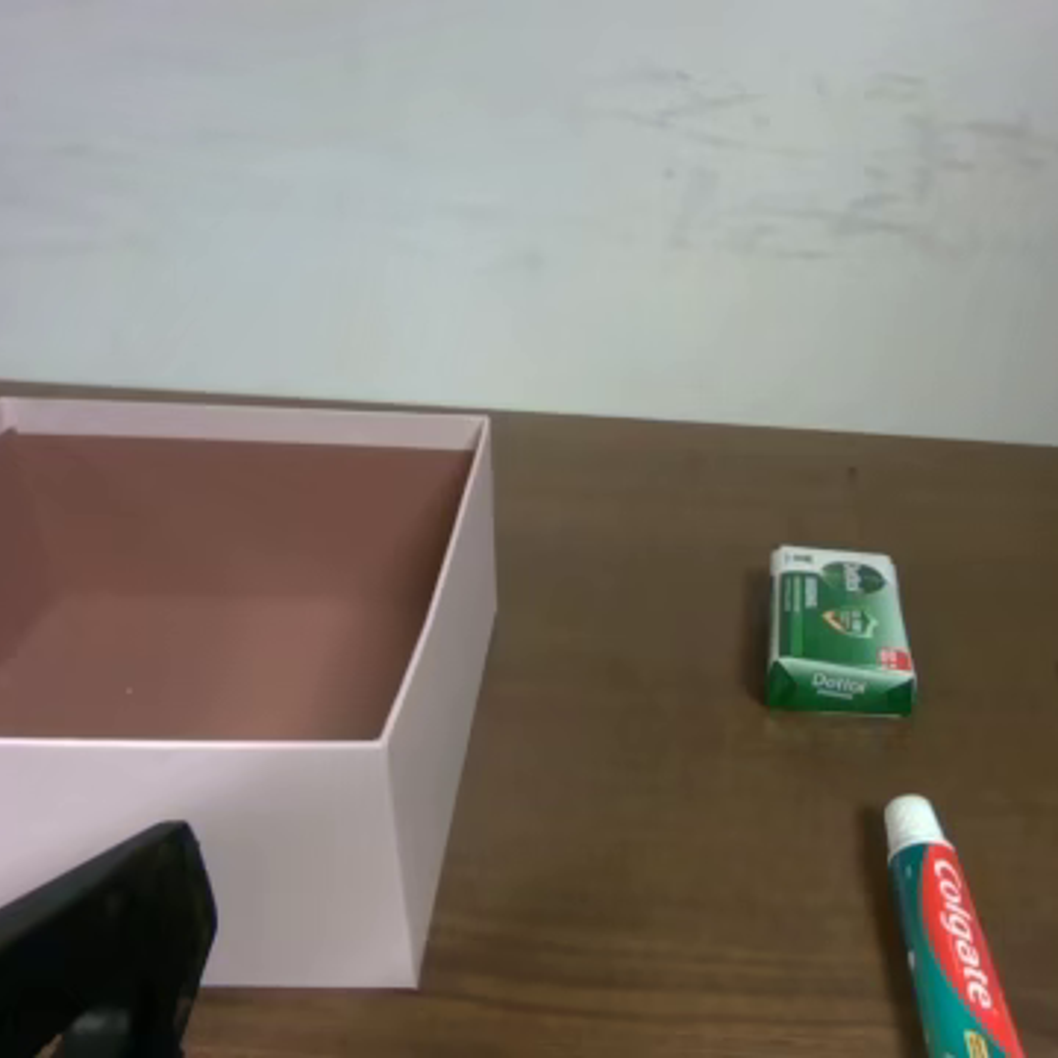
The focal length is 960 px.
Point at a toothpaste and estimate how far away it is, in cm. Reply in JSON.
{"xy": [953, 971], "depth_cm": 25.8}
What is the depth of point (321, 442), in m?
0.38
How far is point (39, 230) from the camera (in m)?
0.58
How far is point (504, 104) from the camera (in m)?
0.54
